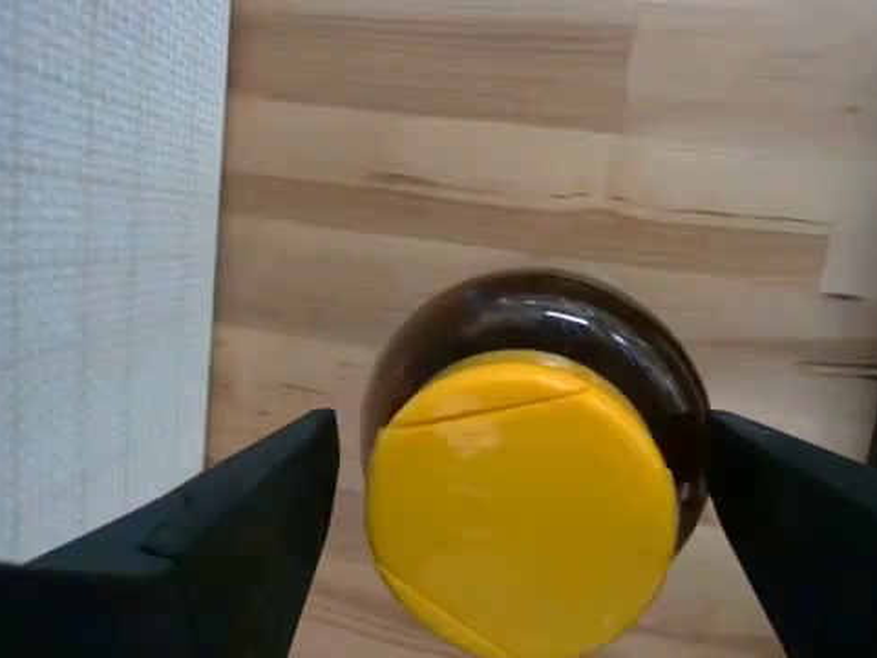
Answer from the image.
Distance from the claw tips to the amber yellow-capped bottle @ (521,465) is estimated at 1.0 inches.
